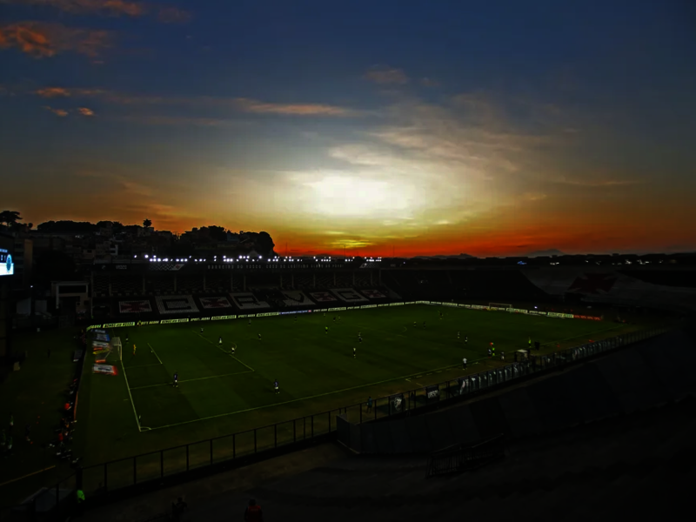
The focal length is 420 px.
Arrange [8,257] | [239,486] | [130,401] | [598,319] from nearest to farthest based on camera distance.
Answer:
[239,486]
[130,401]
[8,257]
[598,319]

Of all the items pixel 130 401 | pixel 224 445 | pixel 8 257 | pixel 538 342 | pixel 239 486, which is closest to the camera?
pixel 239 486

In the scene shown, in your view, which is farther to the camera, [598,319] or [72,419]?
[598,319]

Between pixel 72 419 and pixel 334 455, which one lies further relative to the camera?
pixel 72 419

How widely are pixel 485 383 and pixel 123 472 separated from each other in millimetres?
21357

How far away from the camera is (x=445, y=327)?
5899 centimetres

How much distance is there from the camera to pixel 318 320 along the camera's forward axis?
228ft

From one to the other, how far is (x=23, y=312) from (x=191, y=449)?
187ft

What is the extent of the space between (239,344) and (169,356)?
316 inches

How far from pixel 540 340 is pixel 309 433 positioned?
1417 inches

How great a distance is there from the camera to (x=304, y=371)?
36858 mm

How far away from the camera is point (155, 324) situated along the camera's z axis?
67417mm

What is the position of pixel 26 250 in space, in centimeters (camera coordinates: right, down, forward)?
(-3605, -120, 4736)

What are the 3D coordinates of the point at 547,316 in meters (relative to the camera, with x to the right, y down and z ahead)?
(33.47, 9.29, 68.99)

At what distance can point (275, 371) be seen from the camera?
36719 millimetres

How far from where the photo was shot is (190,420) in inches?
1009

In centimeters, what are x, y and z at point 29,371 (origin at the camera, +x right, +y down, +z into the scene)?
(-2771, 959, 3669)

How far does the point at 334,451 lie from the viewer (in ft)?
66.0

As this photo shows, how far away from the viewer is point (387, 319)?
68.5 meters

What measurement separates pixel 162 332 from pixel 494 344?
44.3m

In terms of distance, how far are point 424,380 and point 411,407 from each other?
31.6ft

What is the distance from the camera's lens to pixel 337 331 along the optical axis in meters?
58.0

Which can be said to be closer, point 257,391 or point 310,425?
point 310,425
